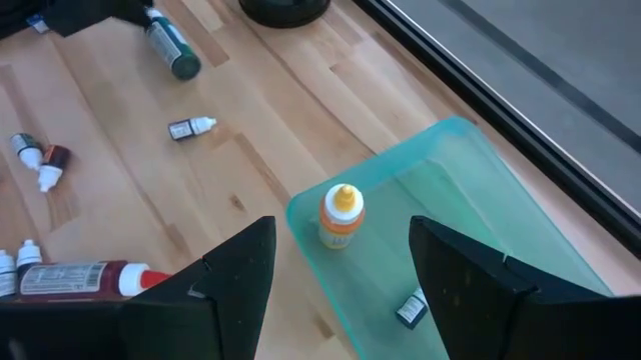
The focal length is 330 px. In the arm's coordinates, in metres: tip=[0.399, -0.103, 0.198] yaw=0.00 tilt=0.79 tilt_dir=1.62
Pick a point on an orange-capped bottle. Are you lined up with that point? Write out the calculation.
Orange-capped bottle: pixel (341, 215)
Going straight down, the gripper lands at: (342, 293)
Error right in the image ~ -0.001 m
Error up in the image ~ 0.043 m
Image right, in the arm's axes = (cos(yaw), sin(yaw)) = (cos(0.00), sin(0.00)) = (1.000, 0.000)
Image up, in the arm's axes = (-sin(yaw), cos(yaw)) = (0.000, 1.000)
Move = error right * image right + error up * image up = -0.001 * (1.000, 0.000) + 0.043 * (0.000, 1.000) = (-0.001, 0.043) m
Target = tip + move = (0.399, -0.103) + (-0.001, 0.043) = (0.398, -0.060) m
Distance to move = sqrt((-0.001)**2 + 0.043**2) = 0.043 m
Lined up (within 0.02 m)? 0.043 >= 0.02, so no
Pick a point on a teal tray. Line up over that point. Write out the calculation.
Teal tray: pixel (471, 190)
Going straight down, the gripper lands at: (342, 293)
Error right in the image ~ 0.138 m
Error up in the image ~ 0.102 m
Image right, in the arm's axes = (cos(yaw), sin(yaw)) = (cos(0.00), sin(0.00)) = (1.000, 0.000)
Image up, in the arm's axes = (-sin(yaw), cos(yaw)) = (0.000, 1.000)
Move = error right * image right + error up * image up = 0.138 * (1.000, 0.000) + 0.102 * (0.000, 1.000) = (0.138, 0.102) m
Target = tip + move = (0.399, -0.103) + (0.138, 0.102) = (0.537, -0.001) m
Distance to move = sqrt(0.138**2 + 0.102**2) = 0.172 m
Already lined up (within 0.02 m)? 0.172 >= 0.02, so no
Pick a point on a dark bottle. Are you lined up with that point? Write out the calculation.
Dark bottle: pixel (412, 308)
Going straight down, the gripper lands at: (342, 293)
Error right in the image ~ 0.059 m
Error up in the image ~ -0.014 m
Image right, in the arm's axes = (cos(yaw), sin(yaw)) = (cos(0.00), sin(0.00)) = (1.000, 0.000)
Image up, in the arm's axes = (-sin(yaw), cos(yaw)) = (0.000, 1.000)
Move = error right * image right + error up * image up = 0.059 * (1.000, 0.000) + (-0.014) * (0.000, 1.000) = (0.059, -0.014) m
Target = tip + move = (0.399, -0.103) + (0.059, -0.014) = (0.458, -0.117) m
Distance to move = sqrt(0.059**2 + (-0.014)**2) = 0.061 m
Lined up (within 0.02 m)? 0.061 >= 0.02, so no
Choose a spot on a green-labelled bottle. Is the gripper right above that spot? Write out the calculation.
Green-labelled bottle: pixel (170, 45)
Going straight down, the gripper lands at: (342, 293)
Error right in the image ~ -0.189 m
Error up in the image ~ 0.262 m
Image right, in the arm's axes = (cos(yaw), sin(yaw)) = (cos(0.00), sin(0.00)) = (1.000, 0.000)
Image up, in the arm's axes = (-sin(yaw), cos(yaw)) = (0.000, 1.000)
Move = error right * image right + error up * image up = -0.189 * (1.000, 0.000) + 0.262 * (0.000, 1.000) = (-0.189, 0.262) m
Target = tip + move = (0.399, -0.103) + (-0.189, 0.262) = (0.210, 0.159) m
Distance to move = sqrt((-0.189)**2 + 0.262**2) = 0.323 m
Lined up (within 0.02 m)? 0.323 >= 0.02, so no
